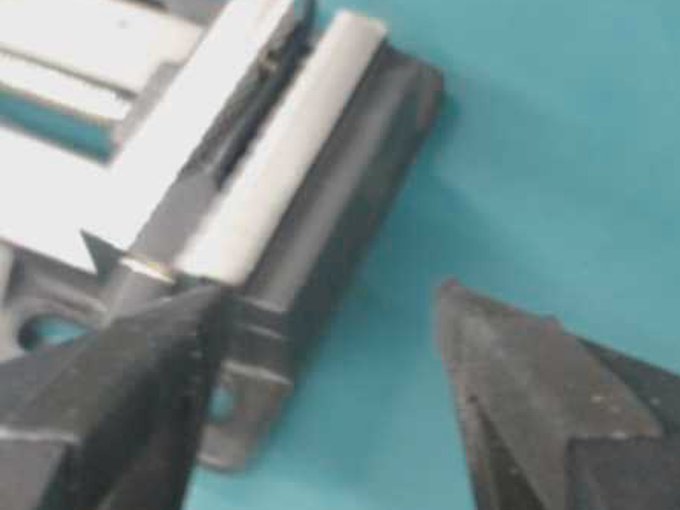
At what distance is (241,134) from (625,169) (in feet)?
0.53

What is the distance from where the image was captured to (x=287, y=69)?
0.31 meters

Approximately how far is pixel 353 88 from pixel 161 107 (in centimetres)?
5.7

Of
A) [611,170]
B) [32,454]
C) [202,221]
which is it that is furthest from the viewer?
[611,170]

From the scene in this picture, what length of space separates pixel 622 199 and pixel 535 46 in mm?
80

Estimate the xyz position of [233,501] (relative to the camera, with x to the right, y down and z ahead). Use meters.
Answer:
(-0.033, 0.076, 0.304)

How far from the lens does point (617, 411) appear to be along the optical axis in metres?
0.10

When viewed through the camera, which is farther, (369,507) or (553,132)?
(553,132)

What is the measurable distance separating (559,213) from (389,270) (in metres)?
0.07

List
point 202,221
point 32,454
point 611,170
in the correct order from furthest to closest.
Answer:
point 611,170 > point 202,221 > point 32,454

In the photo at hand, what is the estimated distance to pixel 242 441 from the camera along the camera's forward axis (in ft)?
1.00

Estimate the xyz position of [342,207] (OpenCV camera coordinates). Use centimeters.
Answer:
(0.1, -1.4, 28.7)

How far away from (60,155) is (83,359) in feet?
0.81

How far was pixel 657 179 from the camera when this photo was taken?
1.236ft

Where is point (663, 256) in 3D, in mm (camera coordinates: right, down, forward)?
(115, 1, 355)

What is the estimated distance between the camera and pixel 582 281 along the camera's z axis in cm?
35.1

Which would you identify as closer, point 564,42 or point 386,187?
point 386,187

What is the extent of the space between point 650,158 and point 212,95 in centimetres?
18.2

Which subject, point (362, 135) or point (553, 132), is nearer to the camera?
point (362, 135)

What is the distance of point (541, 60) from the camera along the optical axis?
410 mm

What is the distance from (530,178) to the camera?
0.38 m

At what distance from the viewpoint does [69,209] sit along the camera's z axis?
33.2 centimetres

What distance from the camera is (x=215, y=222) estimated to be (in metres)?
0.28
